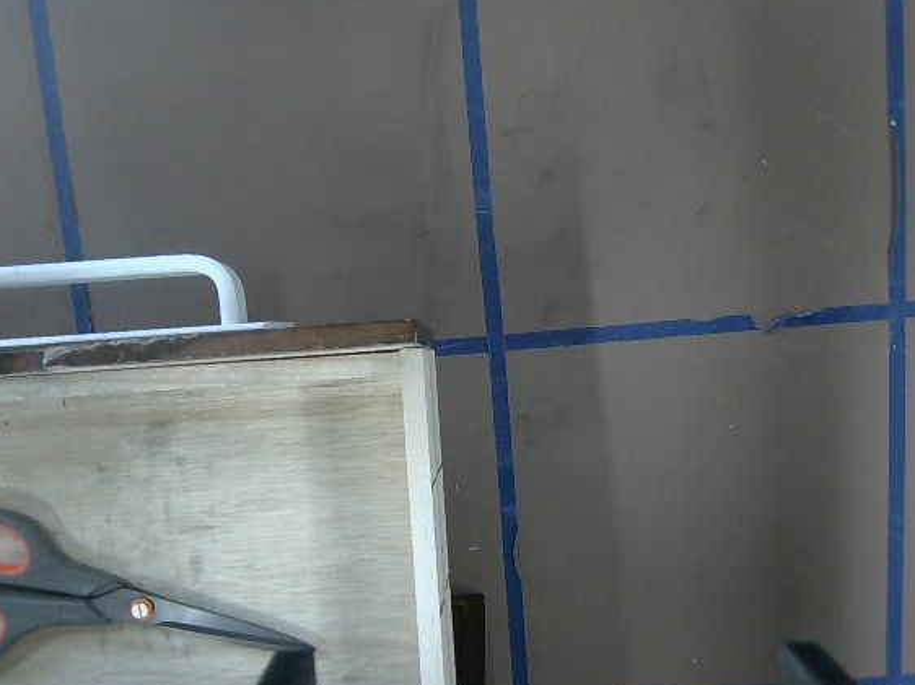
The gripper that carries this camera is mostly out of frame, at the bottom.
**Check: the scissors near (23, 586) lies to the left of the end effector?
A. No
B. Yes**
B.

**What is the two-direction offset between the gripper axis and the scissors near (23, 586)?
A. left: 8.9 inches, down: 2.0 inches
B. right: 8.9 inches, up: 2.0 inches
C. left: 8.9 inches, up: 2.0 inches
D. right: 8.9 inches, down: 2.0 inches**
A.

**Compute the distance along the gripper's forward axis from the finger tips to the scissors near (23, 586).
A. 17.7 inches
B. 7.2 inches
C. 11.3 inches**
B.

